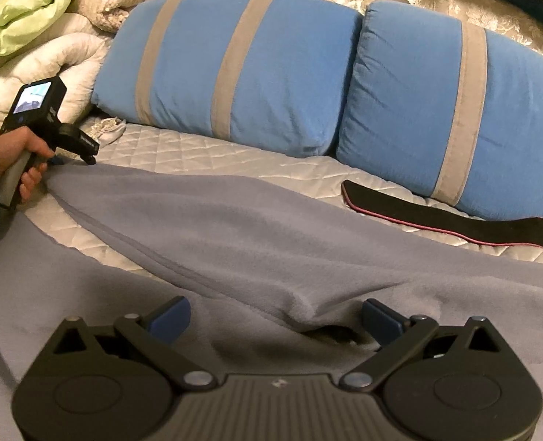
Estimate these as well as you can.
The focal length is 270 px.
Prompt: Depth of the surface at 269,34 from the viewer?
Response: around 391 mm

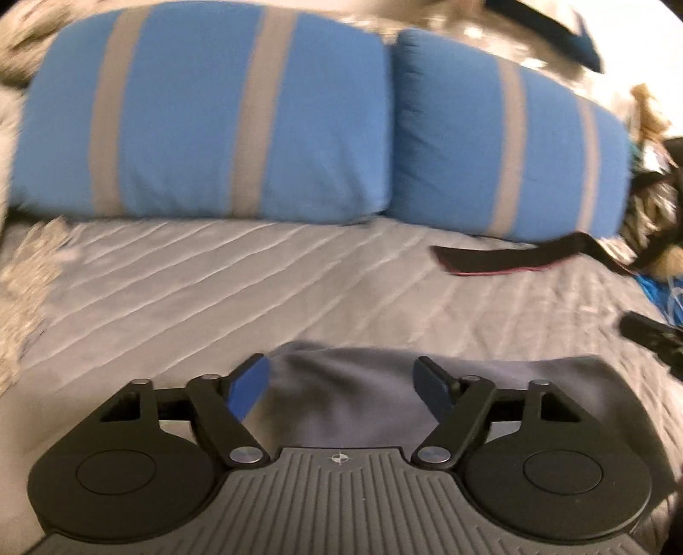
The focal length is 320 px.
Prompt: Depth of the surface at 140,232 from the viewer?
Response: around 368 mm

